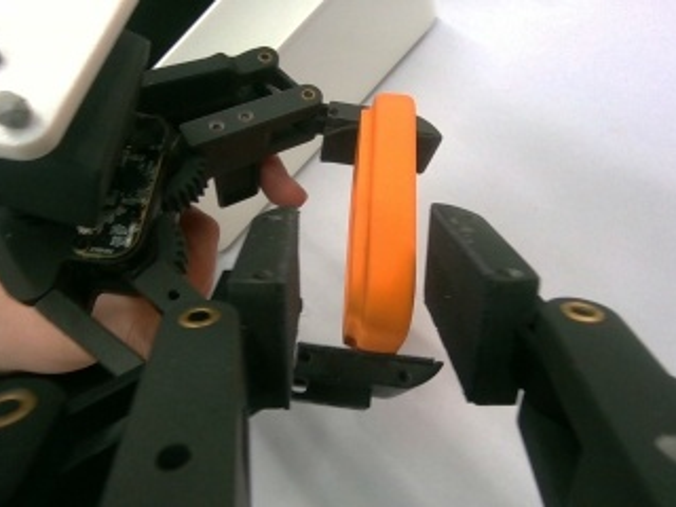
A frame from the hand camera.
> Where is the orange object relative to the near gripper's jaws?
Between the two jaws
> Which is nearer in depth, the spot located at (381, 212) or the spot at pixel (345, 243)?
spot located at (381, 212)
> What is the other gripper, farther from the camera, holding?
It is holding a flat orange object with rounded ends.
> Tell me the distance from the viewpoint to the spot at pixel (358, 271). Give it in inches. Digits only.
4.6
> Distance of the spot at pixel (358, 271) relative to the spot located at (381, 212)? Give it in inches. Digits only.
0.6
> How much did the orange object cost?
I can't tell its price from the photo.
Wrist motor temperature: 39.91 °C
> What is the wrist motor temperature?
39.91 °C
